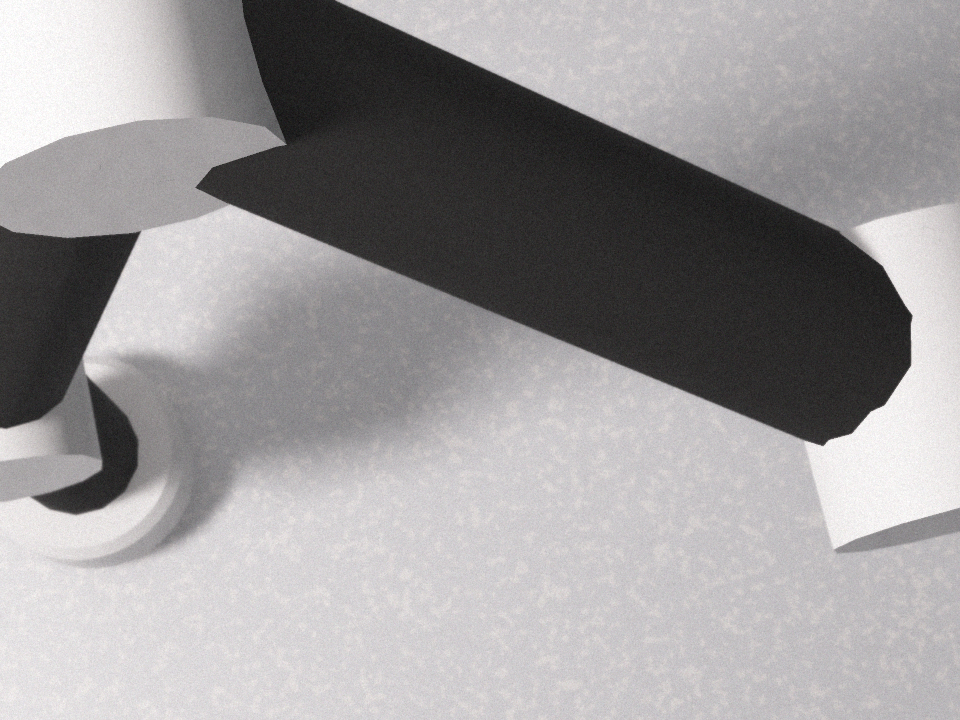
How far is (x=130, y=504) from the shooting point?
71.7 cm

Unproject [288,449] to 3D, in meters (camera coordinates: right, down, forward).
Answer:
(-0.075, 0.035, 0.756)

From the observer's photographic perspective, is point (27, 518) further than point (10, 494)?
Yes

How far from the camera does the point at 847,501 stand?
0.420 metres

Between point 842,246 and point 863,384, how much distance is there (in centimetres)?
3.0

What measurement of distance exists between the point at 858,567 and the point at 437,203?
413mm

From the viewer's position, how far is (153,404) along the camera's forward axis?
726mm

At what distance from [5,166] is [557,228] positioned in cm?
10.8

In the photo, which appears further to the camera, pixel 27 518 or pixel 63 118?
pixel 27 518

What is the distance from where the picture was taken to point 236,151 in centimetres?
36.3

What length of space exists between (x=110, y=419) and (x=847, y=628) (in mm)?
289

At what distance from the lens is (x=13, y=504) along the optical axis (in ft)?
2.355

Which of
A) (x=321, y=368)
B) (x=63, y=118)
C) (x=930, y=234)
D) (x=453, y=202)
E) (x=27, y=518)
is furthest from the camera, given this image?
(x=321, y=368)

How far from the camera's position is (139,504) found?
2.353 feet

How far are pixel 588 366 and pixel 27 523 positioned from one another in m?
0.224

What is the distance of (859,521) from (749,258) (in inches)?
2.55

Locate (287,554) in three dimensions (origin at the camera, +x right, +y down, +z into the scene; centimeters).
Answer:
(-7.5, 7.5, 74.7)

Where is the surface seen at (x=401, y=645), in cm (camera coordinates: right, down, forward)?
(-3.0, 11.0, 73.9)

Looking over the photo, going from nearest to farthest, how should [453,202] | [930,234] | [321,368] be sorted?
[453,202], [930,234], [321,368]

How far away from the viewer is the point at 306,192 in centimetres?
37.3

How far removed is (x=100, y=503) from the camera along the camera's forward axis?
70.8 cm

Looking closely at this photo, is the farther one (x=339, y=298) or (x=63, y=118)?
(x=339, y=298)

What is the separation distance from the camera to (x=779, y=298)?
40.0 cm
